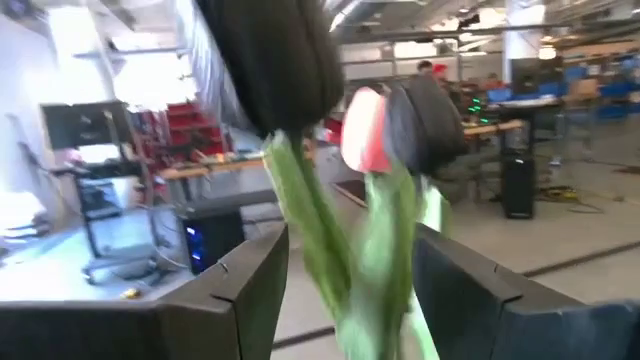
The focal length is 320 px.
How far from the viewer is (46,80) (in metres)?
4.635

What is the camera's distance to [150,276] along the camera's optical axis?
9.436 ft

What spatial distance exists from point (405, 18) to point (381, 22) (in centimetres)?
36.4

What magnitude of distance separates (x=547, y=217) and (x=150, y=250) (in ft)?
12.722

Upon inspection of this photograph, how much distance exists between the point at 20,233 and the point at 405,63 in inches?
230.43

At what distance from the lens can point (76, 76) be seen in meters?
4.780

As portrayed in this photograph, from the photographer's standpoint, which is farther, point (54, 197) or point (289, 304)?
point (54, 197)

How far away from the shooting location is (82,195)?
10.048 feet

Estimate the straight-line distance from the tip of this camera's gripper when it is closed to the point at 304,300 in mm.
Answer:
2286

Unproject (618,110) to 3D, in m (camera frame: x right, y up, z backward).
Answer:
(4.296, 1.049, -4.649)

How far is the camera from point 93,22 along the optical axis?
4.710 meters

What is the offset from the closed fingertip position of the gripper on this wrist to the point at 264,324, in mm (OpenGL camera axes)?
(-23, -14, 35)

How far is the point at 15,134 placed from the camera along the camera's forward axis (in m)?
4.324

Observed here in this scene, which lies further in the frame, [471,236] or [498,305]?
[471,236]

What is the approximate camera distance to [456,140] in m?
0.140

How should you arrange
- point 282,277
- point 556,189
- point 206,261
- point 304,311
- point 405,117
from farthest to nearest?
point 556,189
point 206,261
point 304,311
point 405,117
point 282,277

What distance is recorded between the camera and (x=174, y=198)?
3179 millimetres

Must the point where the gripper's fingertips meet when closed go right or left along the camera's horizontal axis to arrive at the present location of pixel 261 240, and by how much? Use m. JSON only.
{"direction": "left", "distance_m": 0.026}

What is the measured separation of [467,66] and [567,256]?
3614mm

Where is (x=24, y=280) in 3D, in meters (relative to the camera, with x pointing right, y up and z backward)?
(-2.853, -0.936, -3.076)

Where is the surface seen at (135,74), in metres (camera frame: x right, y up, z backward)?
(-2.820, 1.637, -4.854)

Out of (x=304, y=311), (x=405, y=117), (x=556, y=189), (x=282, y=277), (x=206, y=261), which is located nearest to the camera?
(x=282, y=277)

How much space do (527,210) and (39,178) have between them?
6.180 m

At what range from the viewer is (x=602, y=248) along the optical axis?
239.2 cm

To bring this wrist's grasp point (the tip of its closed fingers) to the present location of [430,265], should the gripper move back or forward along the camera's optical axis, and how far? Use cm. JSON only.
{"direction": "back", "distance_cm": 2.3}

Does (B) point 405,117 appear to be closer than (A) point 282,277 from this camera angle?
No

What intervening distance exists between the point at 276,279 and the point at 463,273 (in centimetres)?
4.5
